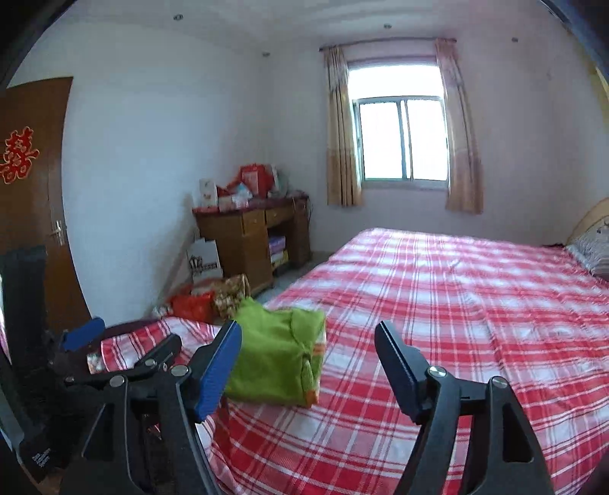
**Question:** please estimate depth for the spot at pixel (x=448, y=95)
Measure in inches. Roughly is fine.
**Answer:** ~61 in

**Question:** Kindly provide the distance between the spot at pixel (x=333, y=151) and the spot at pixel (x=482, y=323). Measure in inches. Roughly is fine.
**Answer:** ~88 in

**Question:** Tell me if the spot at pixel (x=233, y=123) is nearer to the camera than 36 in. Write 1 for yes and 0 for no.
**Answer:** 0

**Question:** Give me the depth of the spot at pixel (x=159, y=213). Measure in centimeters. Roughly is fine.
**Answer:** ~161 cm

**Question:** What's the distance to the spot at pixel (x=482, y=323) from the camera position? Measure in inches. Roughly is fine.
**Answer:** ~19 in

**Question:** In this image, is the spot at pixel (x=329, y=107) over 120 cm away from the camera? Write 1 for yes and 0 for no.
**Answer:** 1

